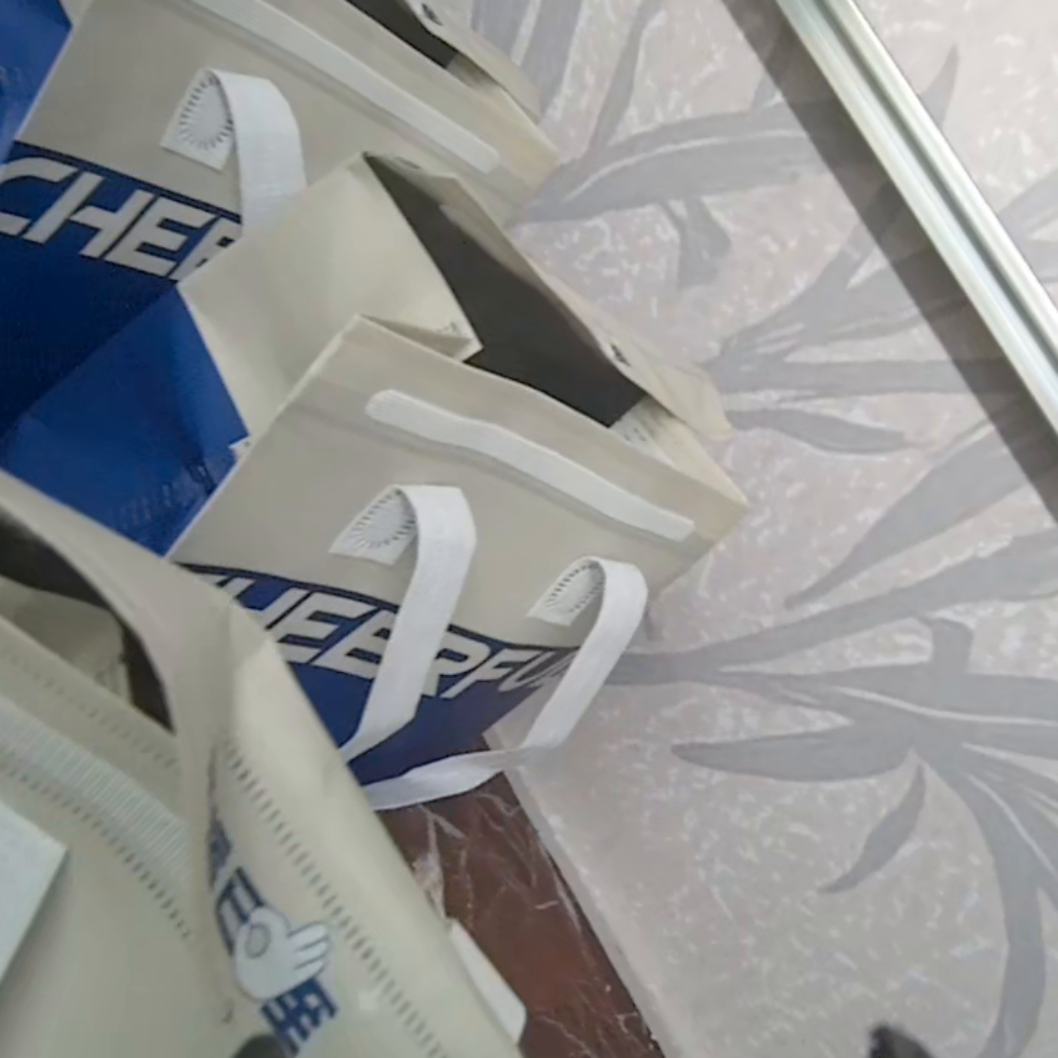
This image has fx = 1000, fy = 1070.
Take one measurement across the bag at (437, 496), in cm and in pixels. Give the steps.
Physical size ≈ 17.7 cm
Edge pixels: (195, 275), (615, 659)
Apparent size = sqrt((615 - 195)^2 + (659 - 275)^2) = 569 px
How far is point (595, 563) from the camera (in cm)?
35.1
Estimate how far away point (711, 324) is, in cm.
58.3
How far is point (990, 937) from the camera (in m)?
0.570
